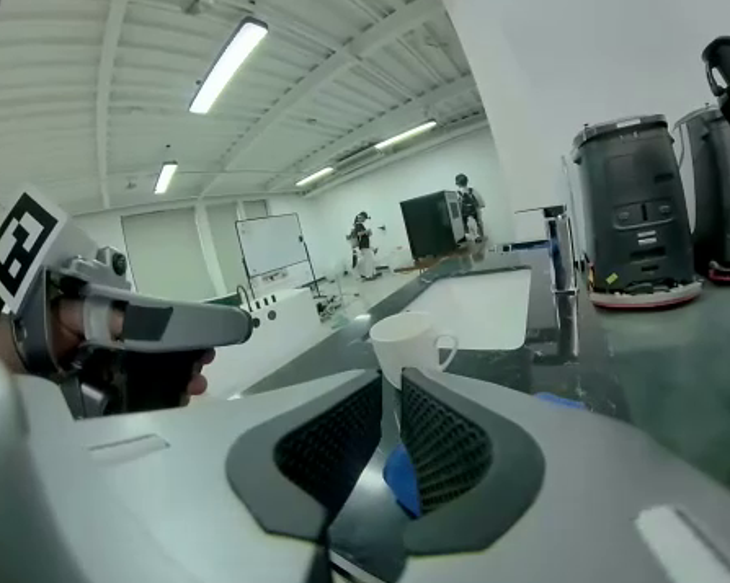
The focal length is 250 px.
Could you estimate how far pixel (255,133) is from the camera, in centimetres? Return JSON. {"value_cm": 295.3}
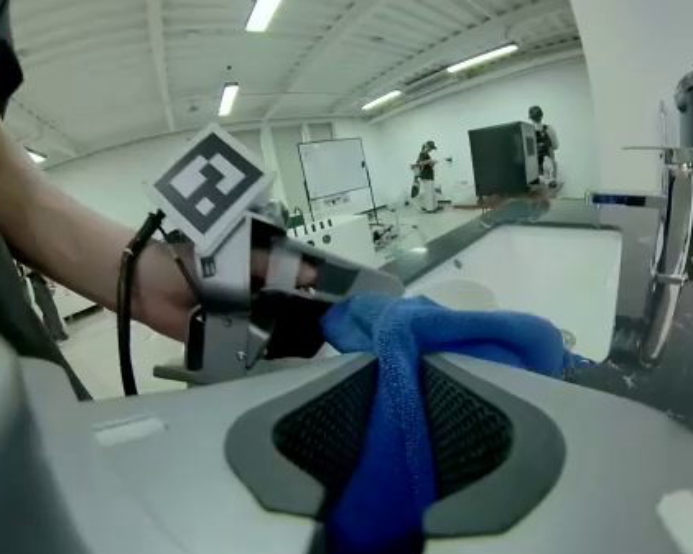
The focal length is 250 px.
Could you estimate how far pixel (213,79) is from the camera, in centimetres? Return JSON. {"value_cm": 287.5}
